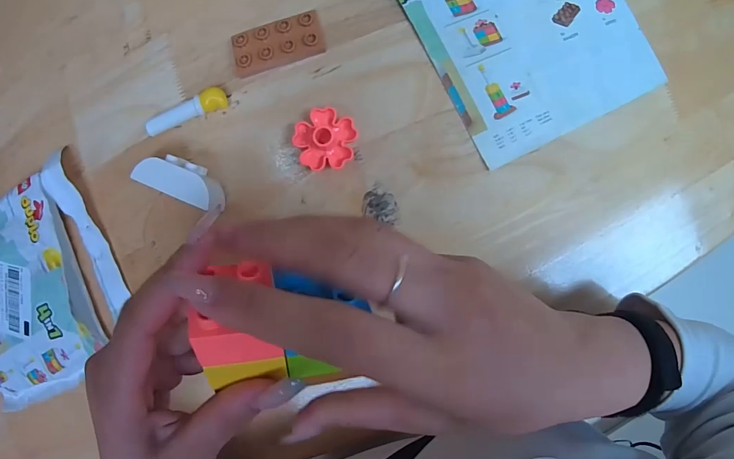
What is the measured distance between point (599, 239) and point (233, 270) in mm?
251

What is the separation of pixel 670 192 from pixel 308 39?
29.7cm

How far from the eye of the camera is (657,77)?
0.902 ft

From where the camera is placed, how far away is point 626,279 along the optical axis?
280mm

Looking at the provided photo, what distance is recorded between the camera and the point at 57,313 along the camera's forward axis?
0.268 metres

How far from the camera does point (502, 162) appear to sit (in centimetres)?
28.0

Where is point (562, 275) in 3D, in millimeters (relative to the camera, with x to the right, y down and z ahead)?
(136, 34, 279)

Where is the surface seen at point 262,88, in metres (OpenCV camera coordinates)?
(-0.074, -0.097, 0.284)

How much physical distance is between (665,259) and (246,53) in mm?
351

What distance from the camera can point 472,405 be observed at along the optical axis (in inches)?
5.37

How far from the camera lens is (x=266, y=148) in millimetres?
284

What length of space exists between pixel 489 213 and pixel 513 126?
0.207ft

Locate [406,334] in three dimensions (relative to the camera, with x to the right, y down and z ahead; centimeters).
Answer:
(1.1, 3.2, 12.6)

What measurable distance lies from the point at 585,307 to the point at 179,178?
0.292m

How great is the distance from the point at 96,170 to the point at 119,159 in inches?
0.97

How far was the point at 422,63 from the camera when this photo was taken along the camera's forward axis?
28.1 cm

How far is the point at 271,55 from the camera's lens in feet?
0.896

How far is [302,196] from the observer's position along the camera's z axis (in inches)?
11.18
